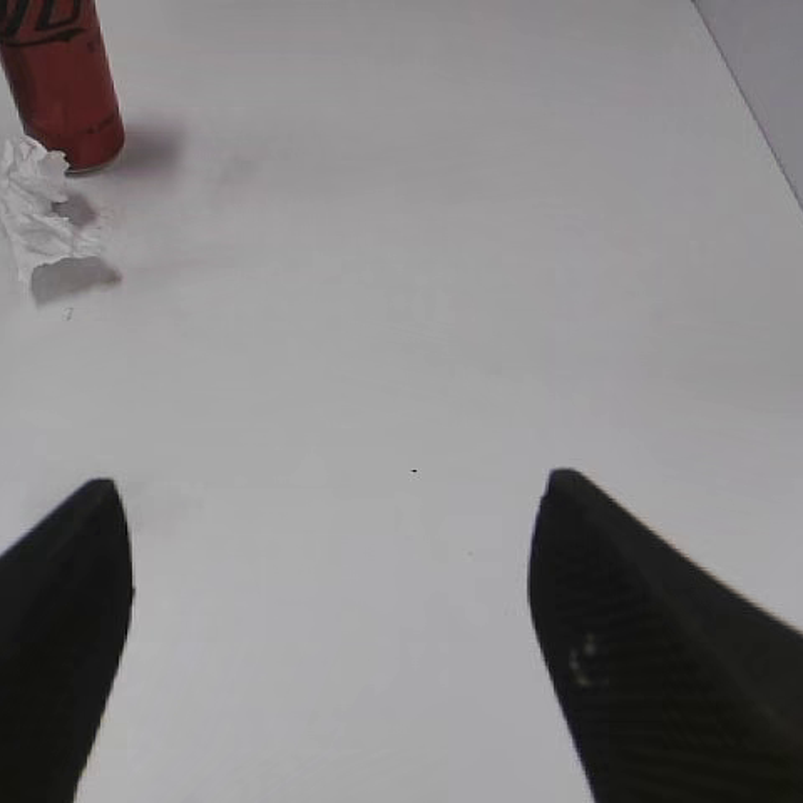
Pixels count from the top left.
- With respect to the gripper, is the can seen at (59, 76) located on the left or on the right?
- Left
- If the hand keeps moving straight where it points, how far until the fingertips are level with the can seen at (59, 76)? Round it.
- About 16 in
